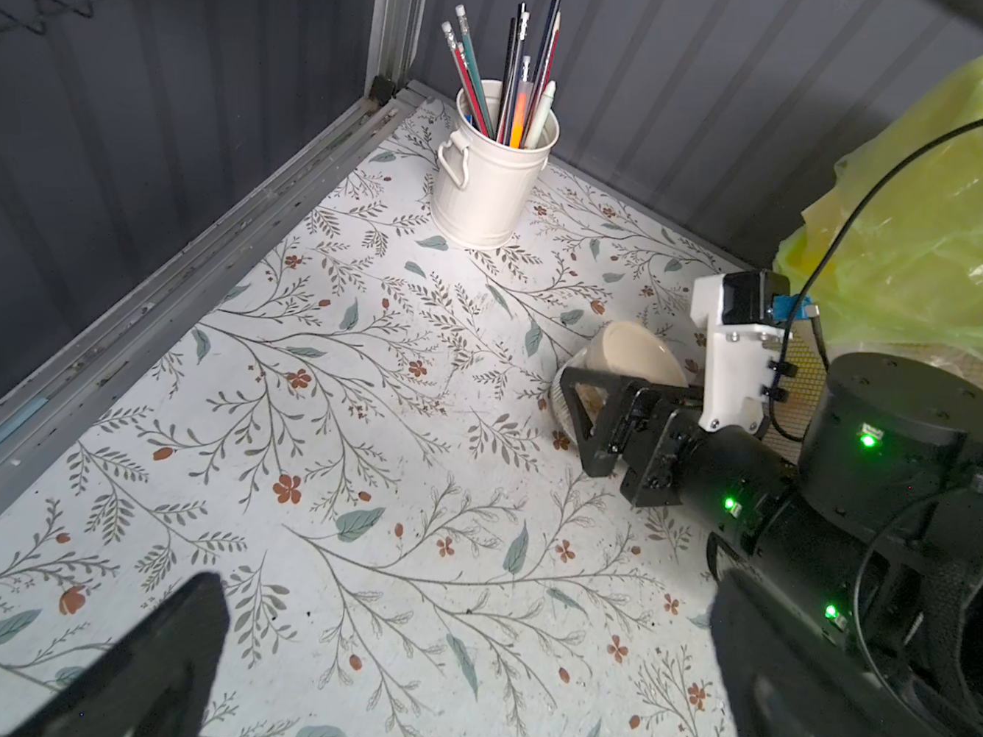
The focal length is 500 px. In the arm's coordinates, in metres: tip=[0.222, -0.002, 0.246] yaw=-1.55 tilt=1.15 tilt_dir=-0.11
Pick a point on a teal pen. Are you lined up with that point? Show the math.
Teal pen: pixel (469, 54)
Spot straight below the gripper: (350, 683)
Error right in the picture: about 0.030 m
Error up in the picture: about 0.400 m
Picture right, in the arm's axes = (cos(yaw), sin(yaw)) = (cos(-1.55), sin(-1.55)) = (0.021, -1.000)
Picture up, in the arm's axes = (-sin(yaw), cos(yaw)) = (1.000, 0.021)
Move = error right * picture right + error up * picture up = 0.030 * (0.021, -1.000) + 0.400 * (1.000, 0.021) = (0.401, -0.022) m
Goal = tip + move = (0.222, -0.002) + (0.401, -0.022) = (0.623, -0.024) m
Distance to move = sqrt(0.401^2 + (-0.022)^2) = 0.402 m
Lined up (within 0.02 m)? 0.402 >= 0.02, so no
